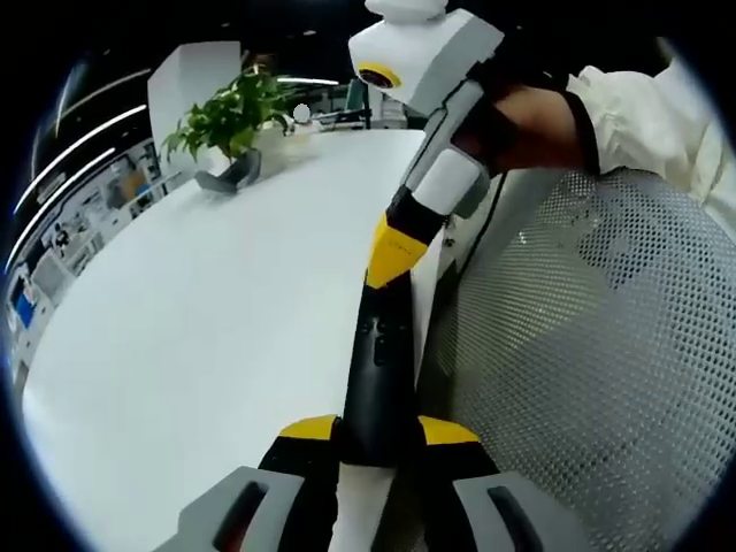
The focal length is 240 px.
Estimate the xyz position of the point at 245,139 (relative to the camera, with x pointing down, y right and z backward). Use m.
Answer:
(-0.373, -0.325, -0.427)

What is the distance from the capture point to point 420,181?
0.100 m

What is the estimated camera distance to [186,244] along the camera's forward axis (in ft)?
0.951

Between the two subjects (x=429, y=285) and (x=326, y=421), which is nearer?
(x=326, y=421)

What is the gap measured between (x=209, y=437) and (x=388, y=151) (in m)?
0.722

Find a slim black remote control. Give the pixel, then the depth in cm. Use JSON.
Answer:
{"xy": [376, 357], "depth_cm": 13.1}

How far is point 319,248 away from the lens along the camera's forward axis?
0.244m

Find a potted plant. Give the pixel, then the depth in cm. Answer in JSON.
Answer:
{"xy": [230, 121], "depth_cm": 37.4}

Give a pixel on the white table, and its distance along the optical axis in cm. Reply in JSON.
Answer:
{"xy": [207, 322], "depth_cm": 17.5}

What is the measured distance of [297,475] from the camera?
0.189 ft

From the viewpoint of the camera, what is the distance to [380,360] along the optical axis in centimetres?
12.9

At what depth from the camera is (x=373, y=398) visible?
0.110m

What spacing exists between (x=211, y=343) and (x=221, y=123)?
1.778 feet

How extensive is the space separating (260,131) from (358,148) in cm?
31.8

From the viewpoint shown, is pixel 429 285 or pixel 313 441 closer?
pixel 313 441

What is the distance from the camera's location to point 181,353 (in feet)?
0.494

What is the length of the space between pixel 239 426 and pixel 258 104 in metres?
0.644

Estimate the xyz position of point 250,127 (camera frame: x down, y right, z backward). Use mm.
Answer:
(-400, -310, -411)

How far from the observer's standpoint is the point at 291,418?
12.2cm

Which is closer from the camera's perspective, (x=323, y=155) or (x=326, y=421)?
(x=326, y=421)

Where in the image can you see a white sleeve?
(644, 115)
